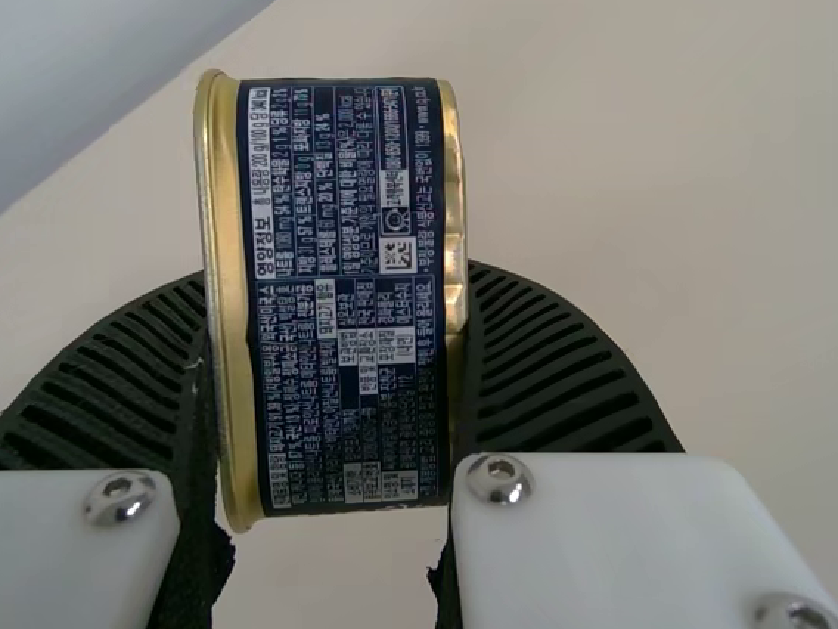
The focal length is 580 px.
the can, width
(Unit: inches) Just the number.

1.9

